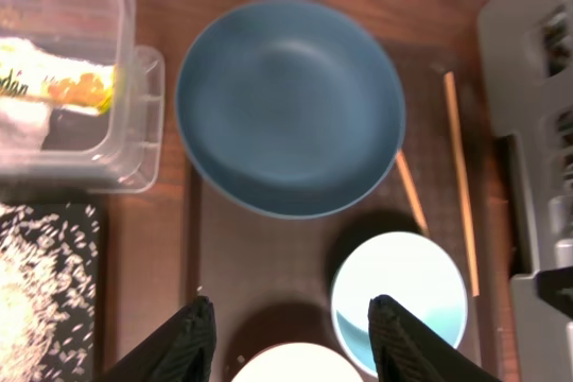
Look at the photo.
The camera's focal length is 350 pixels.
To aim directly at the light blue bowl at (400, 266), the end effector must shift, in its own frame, down.
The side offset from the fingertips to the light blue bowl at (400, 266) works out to 104 millimetres right.
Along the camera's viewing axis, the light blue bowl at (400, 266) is 320 millimetres out.
